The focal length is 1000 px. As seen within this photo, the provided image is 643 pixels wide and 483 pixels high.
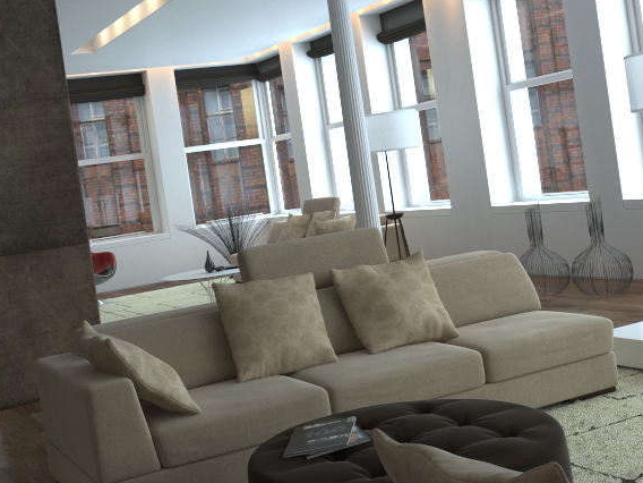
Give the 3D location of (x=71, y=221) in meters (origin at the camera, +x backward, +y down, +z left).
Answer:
(-6.78, -0.13, 1.70)

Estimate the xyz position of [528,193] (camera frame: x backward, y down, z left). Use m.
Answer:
(-10.03, -0.48, -2.04)

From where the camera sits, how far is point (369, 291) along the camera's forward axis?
4.88 meters

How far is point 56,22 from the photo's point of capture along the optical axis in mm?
6718

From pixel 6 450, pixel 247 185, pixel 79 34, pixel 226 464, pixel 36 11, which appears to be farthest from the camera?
pixel 247 185

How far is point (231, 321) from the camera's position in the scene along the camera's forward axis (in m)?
4.58

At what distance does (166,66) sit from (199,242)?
2.54m

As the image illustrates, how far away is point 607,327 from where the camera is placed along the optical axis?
490cm

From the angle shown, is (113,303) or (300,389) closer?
(300,389)

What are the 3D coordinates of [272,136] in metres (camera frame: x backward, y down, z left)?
(-15.16, -1.59, 0.75)

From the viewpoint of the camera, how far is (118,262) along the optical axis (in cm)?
1383

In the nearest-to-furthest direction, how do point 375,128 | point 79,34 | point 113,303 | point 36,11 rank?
point 36,11 < point 375,128 < point 79,34 < point 113,303

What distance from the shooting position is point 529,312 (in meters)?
5.31

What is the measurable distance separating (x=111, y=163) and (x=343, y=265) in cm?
966

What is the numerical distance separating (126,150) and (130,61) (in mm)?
1759

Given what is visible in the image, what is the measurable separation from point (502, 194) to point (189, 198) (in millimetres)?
5591

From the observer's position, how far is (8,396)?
6595mm

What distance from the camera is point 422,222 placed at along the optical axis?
11.2 meters

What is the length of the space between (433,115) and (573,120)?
2.26 meters

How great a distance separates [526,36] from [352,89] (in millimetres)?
3004

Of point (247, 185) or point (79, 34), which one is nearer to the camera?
point (79, 34)

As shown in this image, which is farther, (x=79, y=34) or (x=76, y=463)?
(x=79, y=34)

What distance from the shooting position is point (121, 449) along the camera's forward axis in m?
3.82
